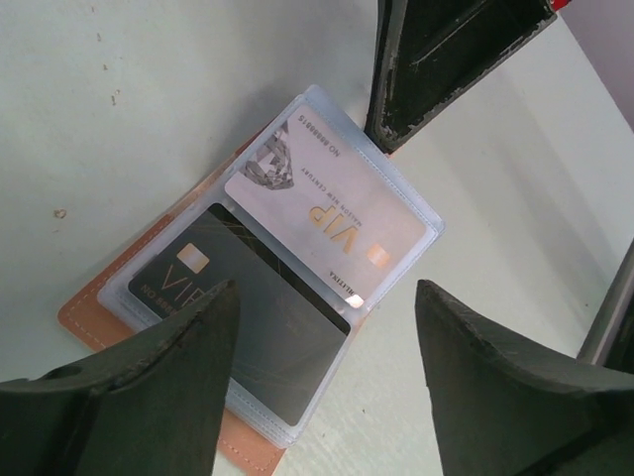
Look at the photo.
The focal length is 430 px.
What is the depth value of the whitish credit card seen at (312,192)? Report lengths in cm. 20.7 cm
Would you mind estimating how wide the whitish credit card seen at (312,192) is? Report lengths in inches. 3.5 in
